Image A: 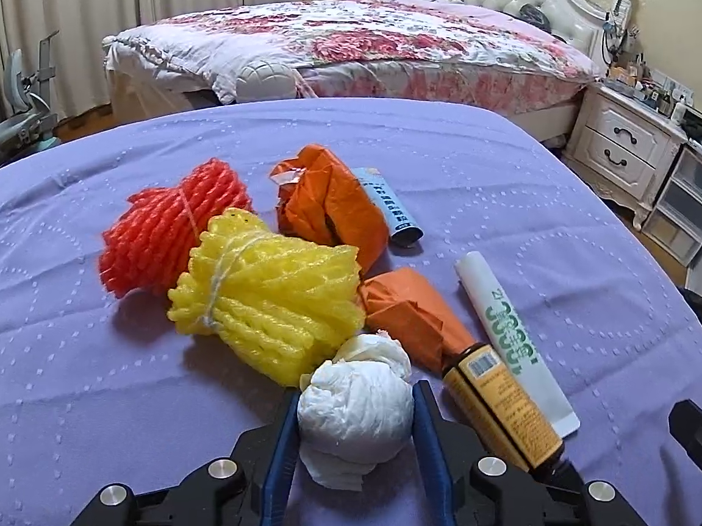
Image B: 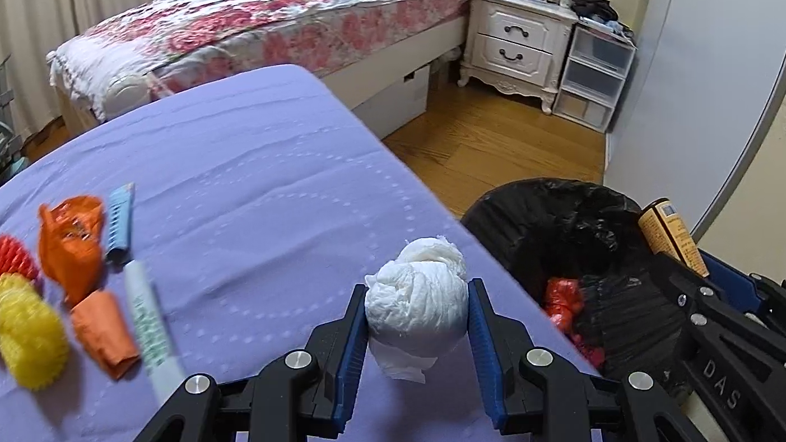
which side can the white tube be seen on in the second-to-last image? right
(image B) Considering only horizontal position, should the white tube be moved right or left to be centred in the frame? right
